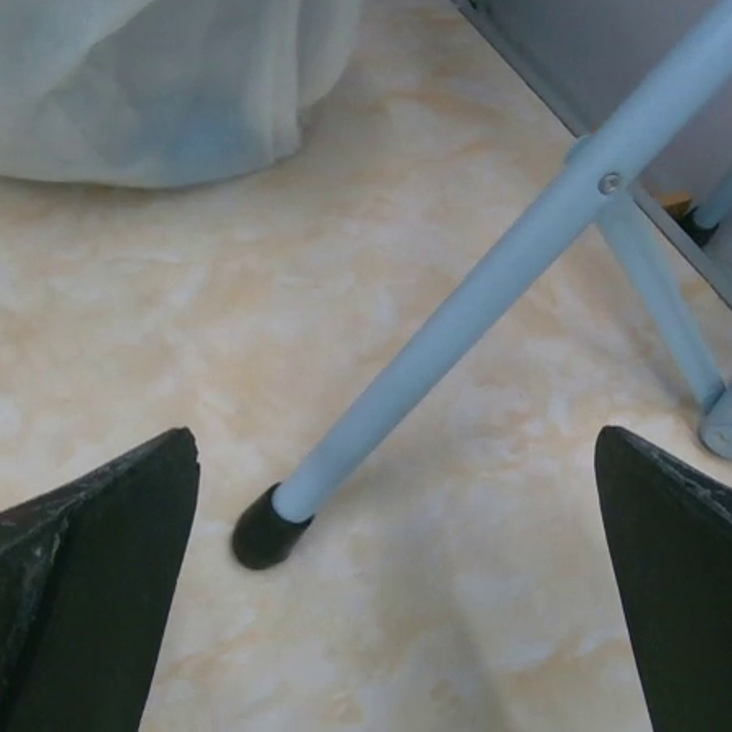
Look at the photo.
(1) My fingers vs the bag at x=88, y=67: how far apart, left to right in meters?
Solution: Left: 0.101 m.
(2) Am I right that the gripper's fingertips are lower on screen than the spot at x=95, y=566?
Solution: No.
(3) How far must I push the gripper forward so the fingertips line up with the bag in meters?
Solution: 0.132 m.
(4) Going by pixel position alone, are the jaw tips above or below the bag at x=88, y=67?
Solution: Below.
